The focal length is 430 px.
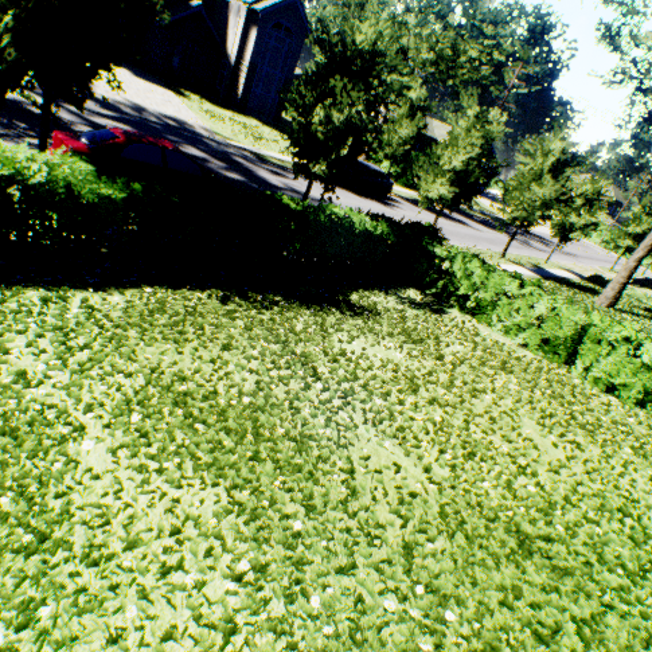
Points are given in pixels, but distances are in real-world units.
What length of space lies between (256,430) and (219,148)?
20.7 meters

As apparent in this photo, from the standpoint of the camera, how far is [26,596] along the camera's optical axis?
288cm

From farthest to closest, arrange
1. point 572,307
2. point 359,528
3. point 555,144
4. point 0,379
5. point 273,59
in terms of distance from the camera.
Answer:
point 273,59 > point 555,144 > point 572,307 > point 0,379 > point 359,528

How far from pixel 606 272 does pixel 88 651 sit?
152 feet

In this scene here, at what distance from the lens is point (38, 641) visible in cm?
277

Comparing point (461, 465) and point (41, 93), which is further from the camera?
point (41, 93)

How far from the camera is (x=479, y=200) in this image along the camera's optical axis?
2052 inches

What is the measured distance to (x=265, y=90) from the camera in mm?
37777

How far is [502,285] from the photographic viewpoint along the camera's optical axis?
37.1ft

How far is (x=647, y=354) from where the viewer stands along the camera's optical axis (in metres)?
9.05

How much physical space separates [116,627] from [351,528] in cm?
192

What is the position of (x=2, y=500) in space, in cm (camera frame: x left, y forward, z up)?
(253, 352, -136)

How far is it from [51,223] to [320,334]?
4.77 metres

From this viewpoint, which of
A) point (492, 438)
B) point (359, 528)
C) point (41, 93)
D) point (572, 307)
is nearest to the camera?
point (359, 528)

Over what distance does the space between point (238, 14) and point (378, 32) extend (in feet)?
87.4

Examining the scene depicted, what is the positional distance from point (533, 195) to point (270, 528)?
955 inches

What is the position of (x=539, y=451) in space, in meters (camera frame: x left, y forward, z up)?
(-3.18, 6.34, -1.85)

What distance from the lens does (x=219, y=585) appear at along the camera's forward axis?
10.9 feet

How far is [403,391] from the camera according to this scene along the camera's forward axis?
693cm

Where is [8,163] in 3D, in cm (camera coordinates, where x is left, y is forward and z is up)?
(458, 633, 237)

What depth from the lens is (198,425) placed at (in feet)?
15.7

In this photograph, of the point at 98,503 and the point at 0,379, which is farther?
the point at 0,379

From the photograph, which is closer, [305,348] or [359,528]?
[359,528]
